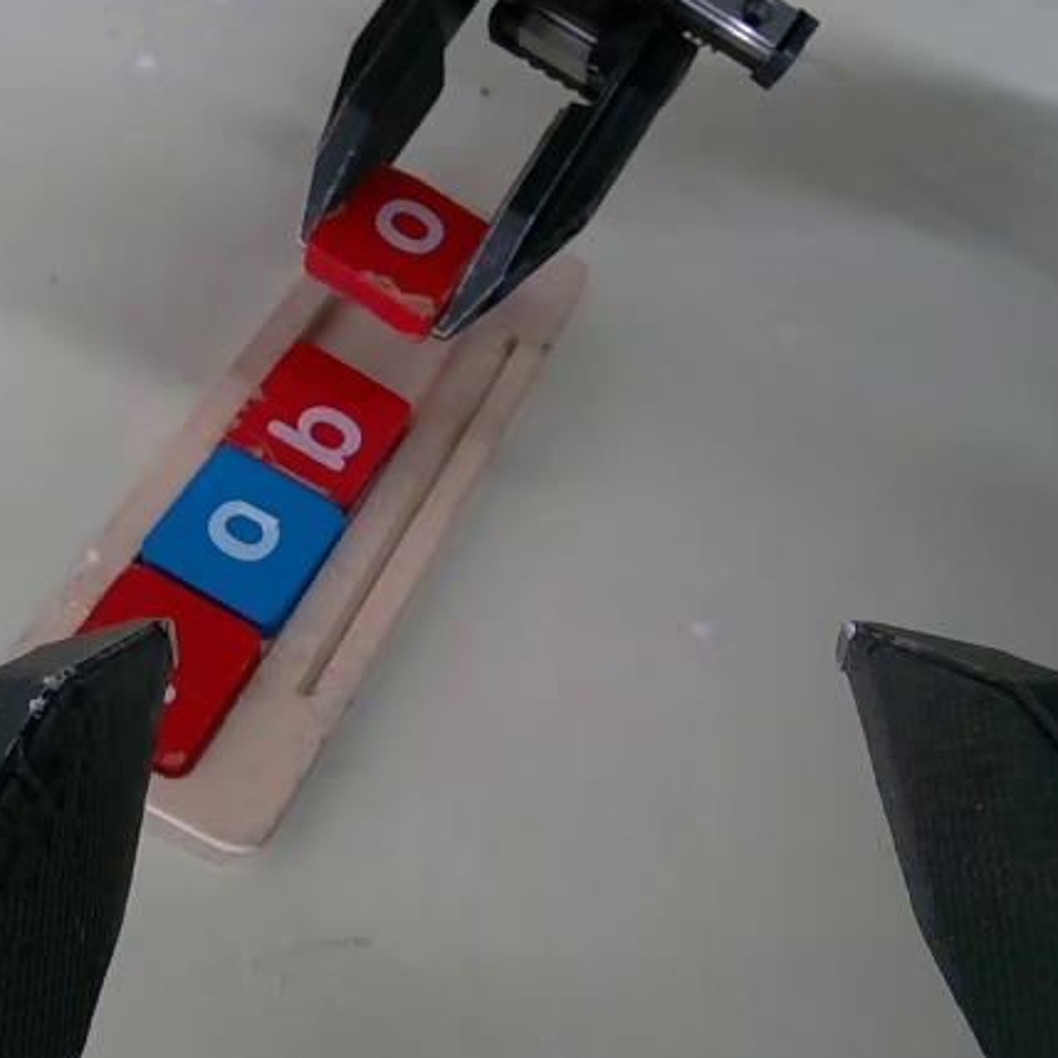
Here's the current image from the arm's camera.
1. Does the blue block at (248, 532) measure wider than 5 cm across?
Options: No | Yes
No
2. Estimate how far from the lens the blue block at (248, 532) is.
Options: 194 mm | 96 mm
194 mm
